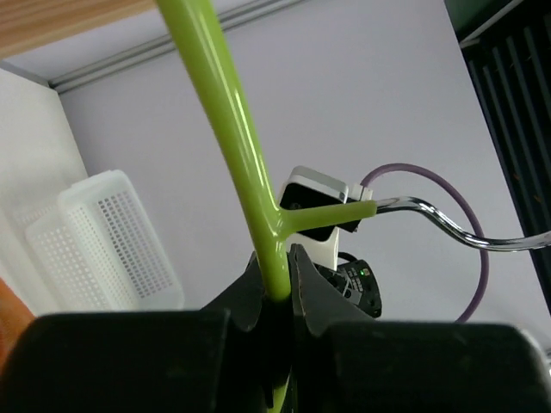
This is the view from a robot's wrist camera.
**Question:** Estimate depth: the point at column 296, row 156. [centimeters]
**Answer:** Its depth is about 81.0 centimeters.

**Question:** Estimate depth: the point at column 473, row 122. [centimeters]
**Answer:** Its depth is about 79.0 centimeters.

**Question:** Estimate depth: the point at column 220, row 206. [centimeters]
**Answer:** Its depth is about 82.4 centimeters.

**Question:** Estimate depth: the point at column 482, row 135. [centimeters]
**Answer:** Its depth is about 79.1 centimeters.

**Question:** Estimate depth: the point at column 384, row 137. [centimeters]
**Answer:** Its depth is about 79.9 centimeters.

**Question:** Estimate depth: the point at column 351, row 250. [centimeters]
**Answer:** Its depth is about 81.8 centimeters.

